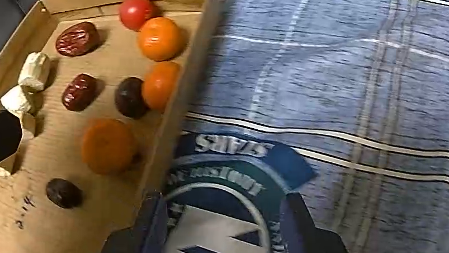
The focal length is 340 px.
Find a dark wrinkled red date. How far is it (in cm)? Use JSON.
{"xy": [75, 42], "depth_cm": 28.1}
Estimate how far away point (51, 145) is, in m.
0.247
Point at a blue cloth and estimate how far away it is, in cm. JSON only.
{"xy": [373, 42], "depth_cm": 19.6}
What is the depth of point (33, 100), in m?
0.282
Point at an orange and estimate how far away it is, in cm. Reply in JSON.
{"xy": [109, 145], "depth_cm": 20.1}
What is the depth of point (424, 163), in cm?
16.4
